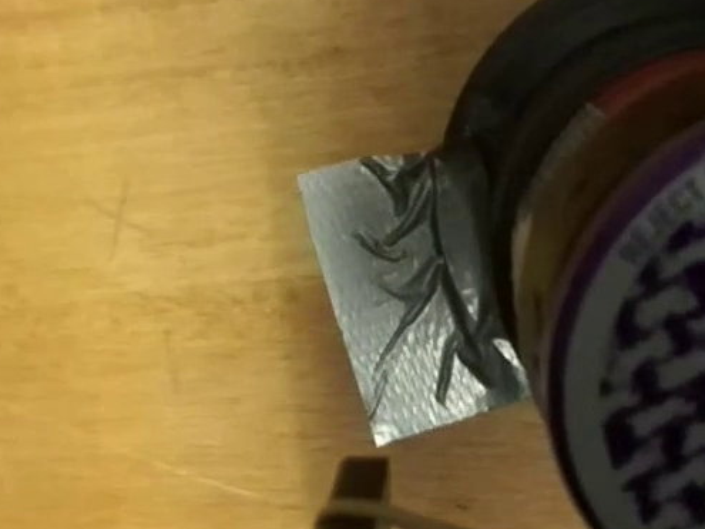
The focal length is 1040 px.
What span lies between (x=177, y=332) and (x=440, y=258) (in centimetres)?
6.9

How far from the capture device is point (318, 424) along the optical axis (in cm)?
26.7

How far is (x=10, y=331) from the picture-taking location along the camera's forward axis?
272 millimetres

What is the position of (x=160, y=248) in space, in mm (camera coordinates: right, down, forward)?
(-46, -3, 260)

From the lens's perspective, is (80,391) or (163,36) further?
(80,391)

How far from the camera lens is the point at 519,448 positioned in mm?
261

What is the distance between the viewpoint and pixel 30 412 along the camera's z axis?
0.28 meters

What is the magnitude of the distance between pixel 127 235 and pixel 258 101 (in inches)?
1.83

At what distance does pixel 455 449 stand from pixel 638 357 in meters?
0.16

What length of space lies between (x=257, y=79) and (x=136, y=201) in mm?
42

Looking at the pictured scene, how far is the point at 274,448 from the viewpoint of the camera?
10.63 inches

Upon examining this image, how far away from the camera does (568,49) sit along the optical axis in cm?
22.1

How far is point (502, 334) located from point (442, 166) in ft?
0.14

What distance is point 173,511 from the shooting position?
0.914 ft

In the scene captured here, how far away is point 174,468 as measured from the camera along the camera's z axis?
0.904 feet

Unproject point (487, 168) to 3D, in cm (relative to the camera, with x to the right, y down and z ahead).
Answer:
(3.1, -2.1, 23.5)

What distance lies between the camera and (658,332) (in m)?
0.11

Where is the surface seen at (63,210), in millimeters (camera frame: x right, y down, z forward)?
(-68, -12, 261)

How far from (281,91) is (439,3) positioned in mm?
41

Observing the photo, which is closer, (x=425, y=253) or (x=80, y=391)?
(x=425, y=253)
